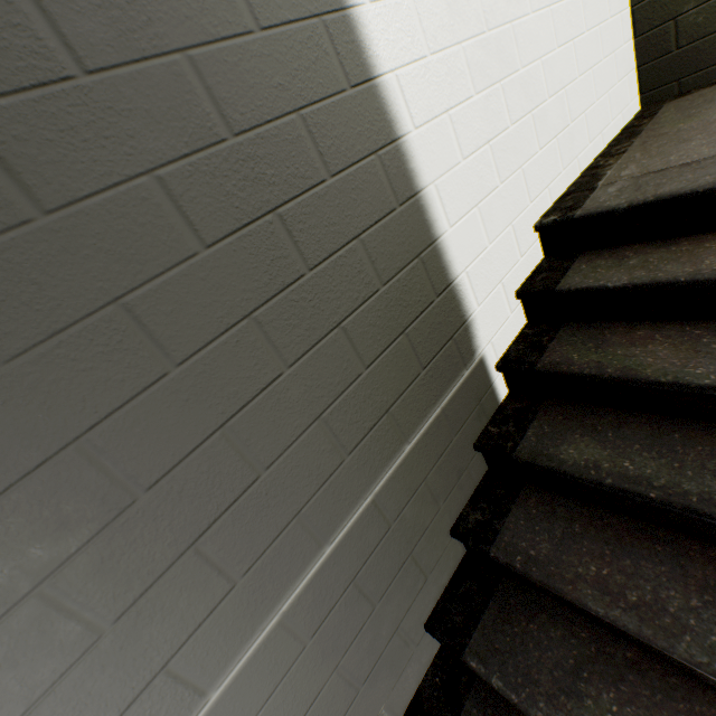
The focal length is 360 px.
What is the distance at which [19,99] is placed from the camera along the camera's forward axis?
58cm

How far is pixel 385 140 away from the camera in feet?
3.50

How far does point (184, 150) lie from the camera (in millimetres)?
732

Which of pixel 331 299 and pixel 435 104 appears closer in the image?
pixel 331 299

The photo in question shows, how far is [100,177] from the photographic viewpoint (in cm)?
65

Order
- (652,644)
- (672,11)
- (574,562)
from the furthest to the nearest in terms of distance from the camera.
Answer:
(672,11) > (574,562) > (652,644)

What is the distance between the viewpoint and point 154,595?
0.75 metres

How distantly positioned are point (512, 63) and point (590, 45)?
90 centimetres

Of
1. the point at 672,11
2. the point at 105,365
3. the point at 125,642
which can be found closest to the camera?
the point at 105,365

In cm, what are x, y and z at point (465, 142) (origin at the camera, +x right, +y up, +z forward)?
(39, 79, 131)

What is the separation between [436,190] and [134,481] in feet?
3.95

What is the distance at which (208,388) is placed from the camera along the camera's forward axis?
794mm

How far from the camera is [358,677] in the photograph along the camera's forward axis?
114cm

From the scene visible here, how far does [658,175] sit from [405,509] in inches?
65.8

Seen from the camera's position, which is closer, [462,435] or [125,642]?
[125,642]

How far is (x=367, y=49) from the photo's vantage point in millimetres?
1005

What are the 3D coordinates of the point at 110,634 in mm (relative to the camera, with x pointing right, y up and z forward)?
(-489, -546, 707)

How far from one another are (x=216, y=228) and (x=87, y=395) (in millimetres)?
417

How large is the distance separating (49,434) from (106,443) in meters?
0.09

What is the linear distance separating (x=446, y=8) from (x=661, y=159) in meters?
1.15

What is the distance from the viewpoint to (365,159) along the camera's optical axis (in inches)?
40.3

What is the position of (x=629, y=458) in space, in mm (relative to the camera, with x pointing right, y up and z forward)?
(856, -316, 1130)

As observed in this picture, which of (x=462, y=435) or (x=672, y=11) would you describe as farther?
(x=672, y=11)
